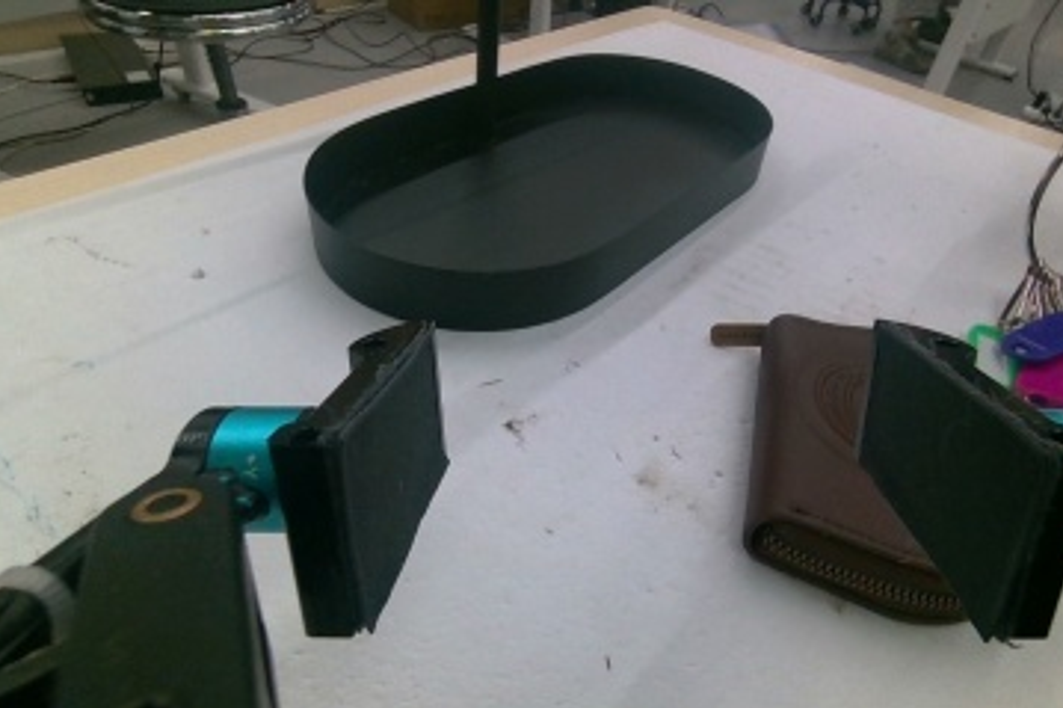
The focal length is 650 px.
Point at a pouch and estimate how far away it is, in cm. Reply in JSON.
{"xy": [818, 445], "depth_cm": 20.3}
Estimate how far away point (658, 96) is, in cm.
44.9
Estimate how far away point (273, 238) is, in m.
0.30
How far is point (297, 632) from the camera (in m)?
0.17
